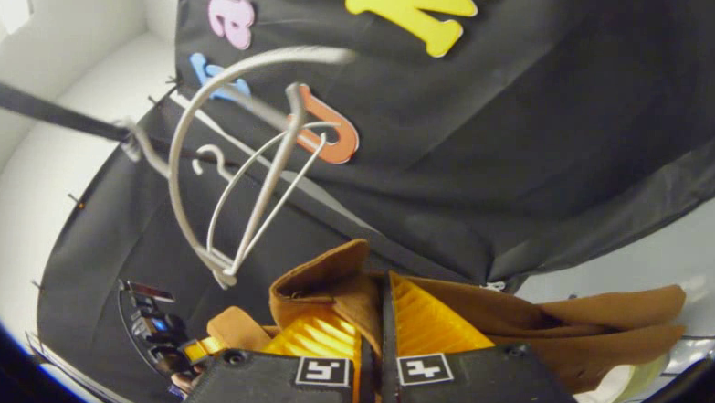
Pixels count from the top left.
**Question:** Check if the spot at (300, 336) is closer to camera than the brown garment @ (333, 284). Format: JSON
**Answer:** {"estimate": true}

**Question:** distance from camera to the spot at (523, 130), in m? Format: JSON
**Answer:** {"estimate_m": 0.665}

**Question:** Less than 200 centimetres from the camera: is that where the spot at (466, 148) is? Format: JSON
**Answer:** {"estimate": true}

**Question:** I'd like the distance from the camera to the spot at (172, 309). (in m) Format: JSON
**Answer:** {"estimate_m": 0.942}

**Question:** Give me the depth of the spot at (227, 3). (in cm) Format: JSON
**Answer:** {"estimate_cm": 62.8}

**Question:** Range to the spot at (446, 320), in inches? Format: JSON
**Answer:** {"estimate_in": 4.1}

